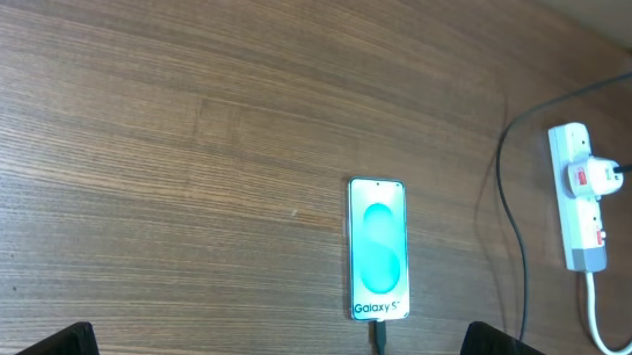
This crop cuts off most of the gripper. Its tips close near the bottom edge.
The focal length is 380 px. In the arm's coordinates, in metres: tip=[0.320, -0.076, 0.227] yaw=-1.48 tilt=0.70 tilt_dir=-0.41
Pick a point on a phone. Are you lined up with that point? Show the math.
Phone: at (378, 244)
Going straight down, the gripper lands at: (174, 286)
Offset right in the image ≈ 0.203 m
Offset up in the image ≈ 0.040 m
Image right, in the arm's axes = (cos(yaw), sin(yaw)) = (cos(-1.48), sin(-1.48)) = (0.091, -0.996)
Image up, in the arm's axes = (-sin(yaw), cos(yaw)) = (0.996, 0.091)
Move = offset right · image right + offset up · image up = 0.203 · (0.091, -0.996) + 0.040 · (0.996, 0.091) = (0.058, -0.199) m
New position = tip + move = (0.320, -0.076) + (0.058, -0.199) = (0.378, -0.275) m
Distance to move = √(0.058² + (-0.199)²) = 0.207 m
Lined up (within 0.02 m)? 0.207 ≥ 0.02, so no
